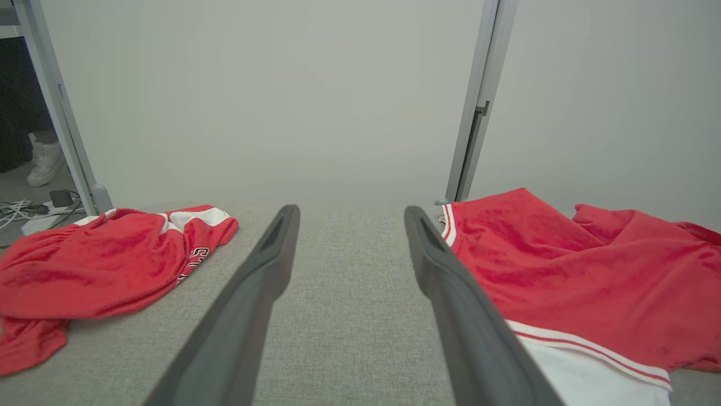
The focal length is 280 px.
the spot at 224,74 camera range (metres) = 0.621
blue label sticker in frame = No.
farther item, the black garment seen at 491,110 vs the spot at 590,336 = No black garment visible.
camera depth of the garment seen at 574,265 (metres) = 0.278
